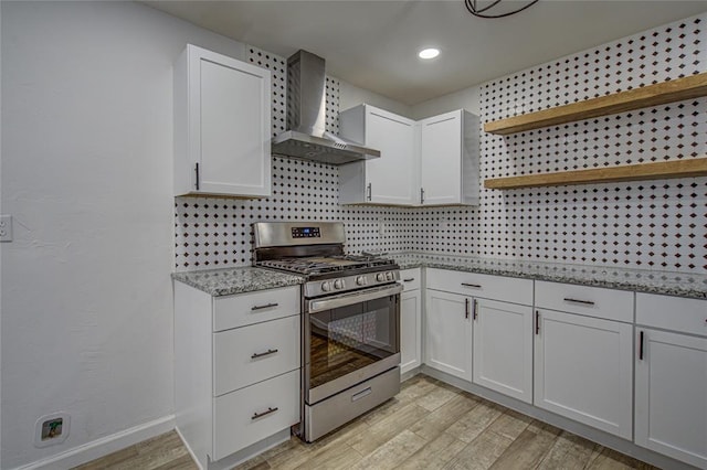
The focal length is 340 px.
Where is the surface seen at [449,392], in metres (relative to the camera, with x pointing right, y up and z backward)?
(0.73, -1.21, -2.60)

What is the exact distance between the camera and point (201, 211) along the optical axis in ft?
7.26

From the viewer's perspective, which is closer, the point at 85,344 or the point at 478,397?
the point at 85,344

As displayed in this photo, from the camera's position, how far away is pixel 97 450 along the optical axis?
183 cm

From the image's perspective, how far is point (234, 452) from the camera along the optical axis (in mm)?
1771

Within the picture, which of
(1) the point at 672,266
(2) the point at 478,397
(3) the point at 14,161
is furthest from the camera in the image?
(2) the point at 478,397

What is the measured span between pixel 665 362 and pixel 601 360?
0.92 ft

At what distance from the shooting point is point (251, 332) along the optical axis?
1774 mm

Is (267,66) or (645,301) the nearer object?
(645,301)

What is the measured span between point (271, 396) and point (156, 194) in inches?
53.8

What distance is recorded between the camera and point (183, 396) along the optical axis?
1.99 m

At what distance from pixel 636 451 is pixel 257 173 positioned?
106 inches

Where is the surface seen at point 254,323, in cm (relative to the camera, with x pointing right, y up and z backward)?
(-52, -47, -178)

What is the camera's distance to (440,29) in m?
2.20

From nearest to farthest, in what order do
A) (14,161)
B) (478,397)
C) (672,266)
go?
1. (14,161)
2. (672,266)
3. (478,397)

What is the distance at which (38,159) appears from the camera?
1.69 meters

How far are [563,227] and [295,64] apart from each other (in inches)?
93.4

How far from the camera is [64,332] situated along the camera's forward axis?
176 centimetres

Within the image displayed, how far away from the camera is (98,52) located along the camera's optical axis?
72.7 inches

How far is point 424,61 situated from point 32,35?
2379 millimetres

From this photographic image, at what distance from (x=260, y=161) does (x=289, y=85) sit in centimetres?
81

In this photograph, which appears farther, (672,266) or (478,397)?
(478,397)

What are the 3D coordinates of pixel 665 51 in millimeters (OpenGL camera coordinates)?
(1995, 1176, -2162)
